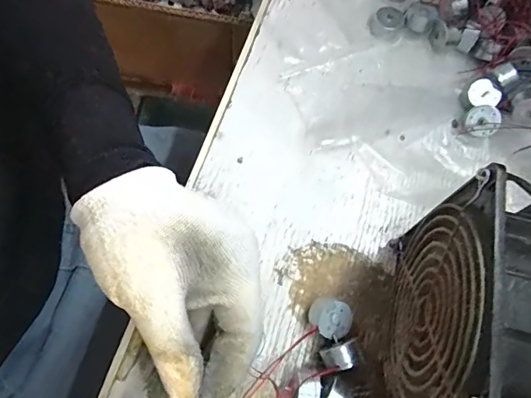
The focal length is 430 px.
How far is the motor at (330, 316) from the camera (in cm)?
26.9
